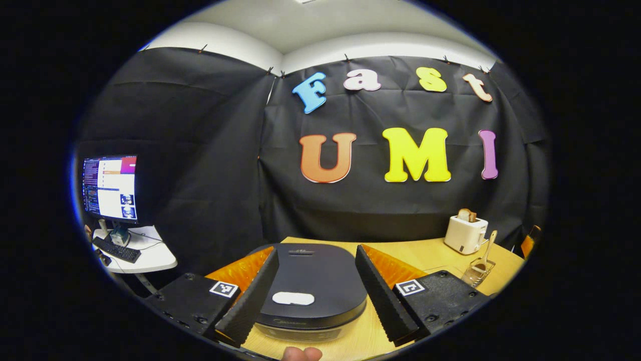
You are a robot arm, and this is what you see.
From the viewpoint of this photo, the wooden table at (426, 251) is 51 centimeters away.
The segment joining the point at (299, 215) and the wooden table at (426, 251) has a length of 69 centimeters.
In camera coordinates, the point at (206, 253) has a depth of 66 centimeters.
